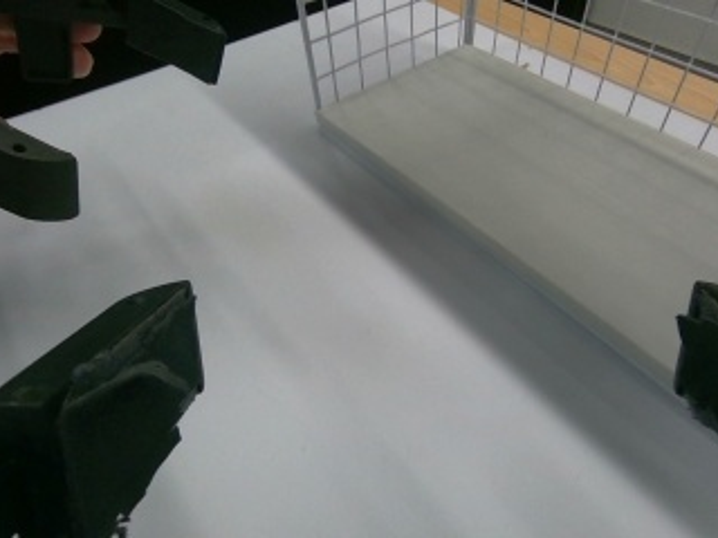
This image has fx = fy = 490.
Query: How much further away from here is the point at (409, 303) than the point at (663, 344)?
Result: 4.9 centimetres.
Query: At what distance from the camera does the point at (609, 366) appear?
Result: 21.8 centimetres.
Query: How much more distant from the viewpoint is the point at (366, 81) than the point at (537, 415)?
Result: 19.3 centimetres.
Query: Which is at less depth: the point at (149, 420) or the point at (472, 512)?
Result: The point at (149, 420).
